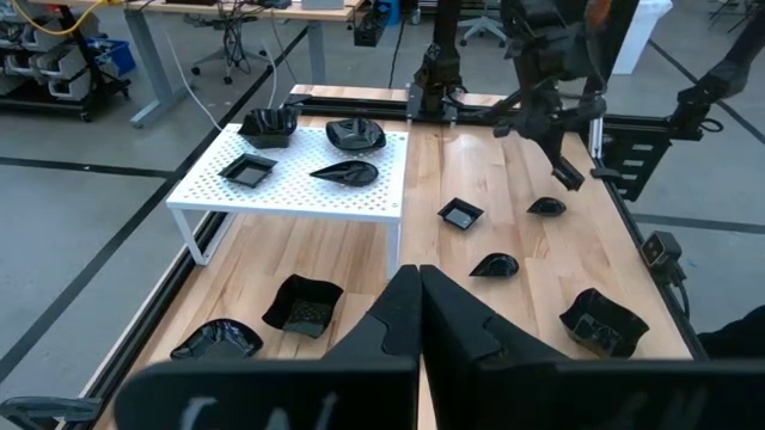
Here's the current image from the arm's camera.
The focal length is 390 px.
please estimate depth for the glossy black polygonal mini plate at (224,339)
48.5cm
How wide do my fingers need to spread to hold the black square-ish plate at (299,314)?
8.2cm
Distance of the small black plate at (245,172) from the lens?
54.9cm
What's the camera's distance to the black square-ish plate at (299,314)?
52.5cm
